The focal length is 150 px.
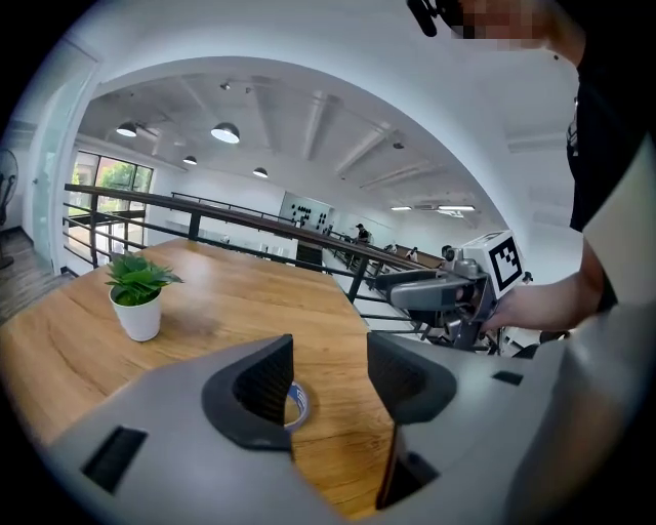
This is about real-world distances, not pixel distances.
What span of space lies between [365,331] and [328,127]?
4499 mm

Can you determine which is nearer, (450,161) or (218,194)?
(450,161)

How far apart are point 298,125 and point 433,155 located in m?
3.697

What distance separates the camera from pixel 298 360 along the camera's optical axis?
31.5 centimetres

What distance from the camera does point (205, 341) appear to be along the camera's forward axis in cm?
25.6

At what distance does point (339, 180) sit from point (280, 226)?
18.100 ft

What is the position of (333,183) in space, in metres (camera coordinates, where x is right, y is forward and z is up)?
(0.165, 5.639, 3.016)

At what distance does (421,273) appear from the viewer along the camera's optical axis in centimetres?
23.4

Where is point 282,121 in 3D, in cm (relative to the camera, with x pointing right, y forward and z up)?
(-122.8, 313.9, 363.9)

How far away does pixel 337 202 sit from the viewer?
5.936m

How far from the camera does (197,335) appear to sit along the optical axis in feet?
0.850

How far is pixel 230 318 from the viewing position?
1.172 feet

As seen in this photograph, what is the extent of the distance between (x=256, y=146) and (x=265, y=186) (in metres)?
1.531

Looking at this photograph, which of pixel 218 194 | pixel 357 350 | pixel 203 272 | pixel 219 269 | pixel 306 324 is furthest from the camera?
pixel 218 194

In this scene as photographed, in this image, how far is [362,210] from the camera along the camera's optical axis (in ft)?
20.085

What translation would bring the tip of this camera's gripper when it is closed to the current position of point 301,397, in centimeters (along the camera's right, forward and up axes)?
(-5.3, 9.2, -17.1)

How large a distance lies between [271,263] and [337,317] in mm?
530

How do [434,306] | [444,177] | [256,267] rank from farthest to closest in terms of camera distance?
[444,177] > [256,267] > [434,306]

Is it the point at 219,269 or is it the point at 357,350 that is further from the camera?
the point at 219,269

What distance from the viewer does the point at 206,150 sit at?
164.02 inches

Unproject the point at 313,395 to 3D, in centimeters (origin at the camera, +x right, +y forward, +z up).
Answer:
(-3.1, 24.0, -25.9)

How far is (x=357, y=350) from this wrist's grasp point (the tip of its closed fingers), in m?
0.371

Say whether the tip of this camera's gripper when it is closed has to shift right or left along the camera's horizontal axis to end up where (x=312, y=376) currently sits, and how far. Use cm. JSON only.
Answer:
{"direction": "left", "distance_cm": 4.5}

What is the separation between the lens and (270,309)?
0.468 meters

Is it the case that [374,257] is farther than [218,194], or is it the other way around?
[218,194]

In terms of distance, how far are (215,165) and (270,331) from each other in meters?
7.014

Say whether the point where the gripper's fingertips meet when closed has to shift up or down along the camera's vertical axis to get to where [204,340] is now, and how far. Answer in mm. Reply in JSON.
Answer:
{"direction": "down", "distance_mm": 120}
